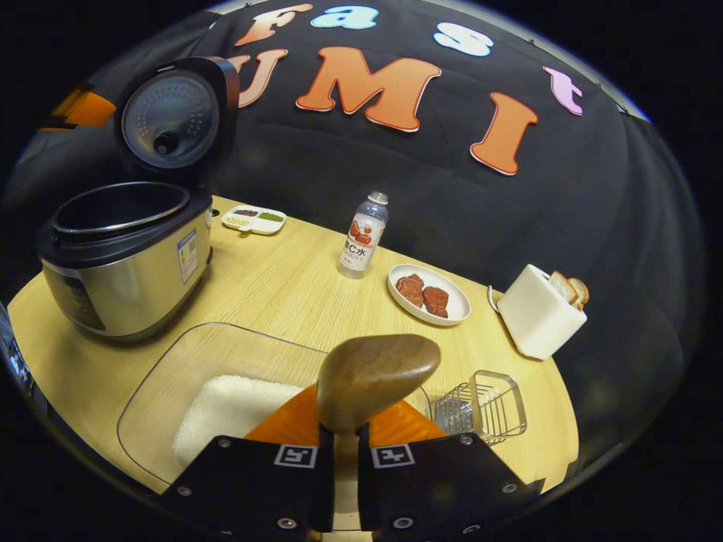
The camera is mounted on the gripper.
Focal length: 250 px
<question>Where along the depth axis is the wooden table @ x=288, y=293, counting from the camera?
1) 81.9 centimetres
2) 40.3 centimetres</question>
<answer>2)</answer>
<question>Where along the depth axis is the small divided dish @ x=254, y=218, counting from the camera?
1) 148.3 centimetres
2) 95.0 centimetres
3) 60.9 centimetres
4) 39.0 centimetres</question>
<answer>3)</answer>
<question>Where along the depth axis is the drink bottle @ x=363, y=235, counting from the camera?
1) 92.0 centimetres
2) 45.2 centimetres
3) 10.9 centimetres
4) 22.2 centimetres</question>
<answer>2)</answer>
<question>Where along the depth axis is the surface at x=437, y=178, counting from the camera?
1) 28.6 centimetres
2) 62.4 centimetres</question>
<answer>2)</answer>
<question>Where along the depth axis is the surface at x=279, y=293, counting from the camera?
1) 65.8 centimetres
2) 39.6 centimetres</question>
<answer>2)</answer>
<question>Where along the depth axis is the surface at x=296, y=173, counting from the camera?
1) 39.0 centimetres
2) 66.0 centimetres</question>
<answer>2)</answer>
